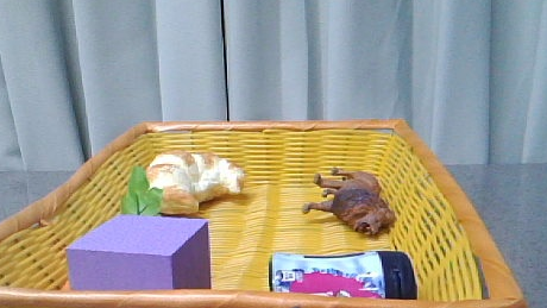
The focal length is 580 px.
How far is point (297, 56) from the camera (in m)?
0.745
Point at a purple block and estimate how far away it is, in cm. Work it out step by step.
Pixel: (134, 251)
Opposite edges: (67, 252), (209, 252)
Span in the image = 209 − 67 = 142 px
Actual span ≈ 8.0 cm
Distance = focal length × actual span ÷ span in the image = 580 × 8.0 ÷ 142 = 32.7 cm
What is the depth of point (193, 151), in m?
0.613
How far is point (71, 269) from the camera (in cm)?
31.4
